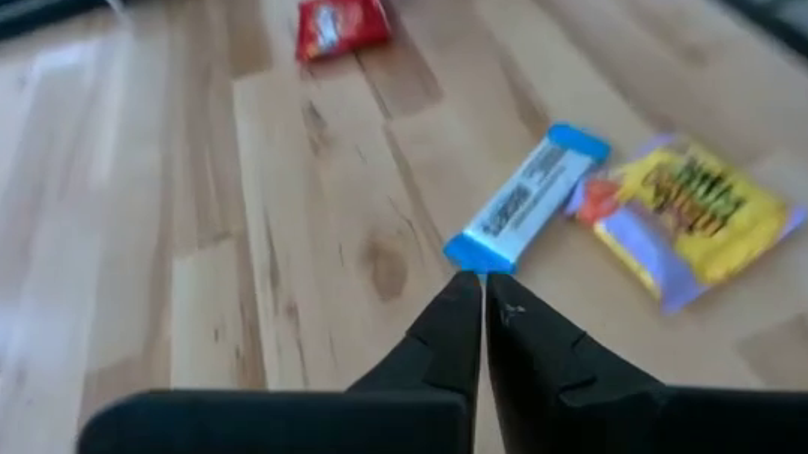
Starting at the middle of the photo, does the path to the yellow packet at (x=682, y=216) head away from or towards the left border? away from
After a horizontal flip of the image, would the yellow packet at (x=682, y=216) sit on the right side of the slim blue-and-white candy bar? no
